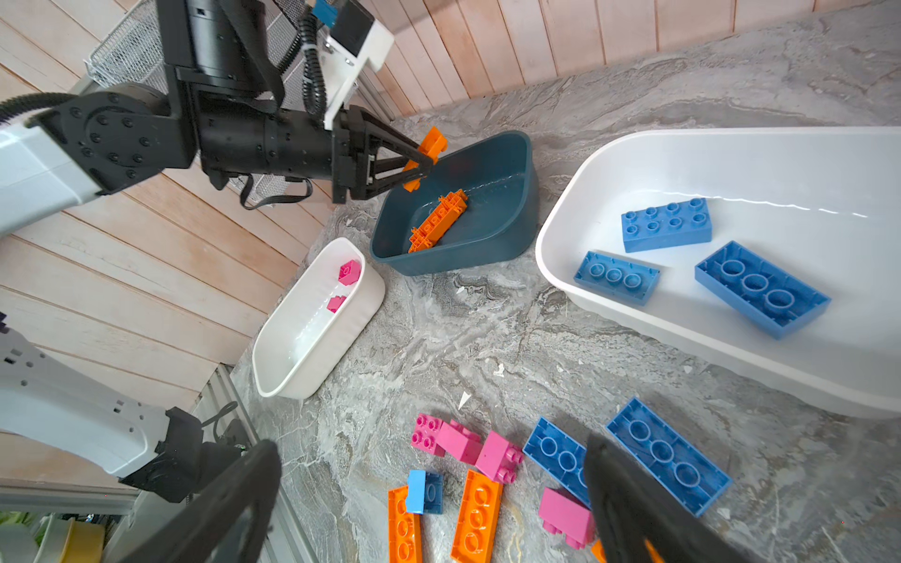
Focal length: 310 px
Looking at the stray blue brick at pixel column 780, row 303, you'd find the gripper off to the left in this shot.
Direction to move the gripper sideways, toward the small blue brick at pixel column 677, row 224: right.
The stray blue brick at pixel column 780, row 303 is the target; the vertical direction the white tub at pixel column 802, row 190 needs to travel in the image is down.
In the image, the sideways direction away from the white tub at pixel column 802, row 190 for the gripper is left.
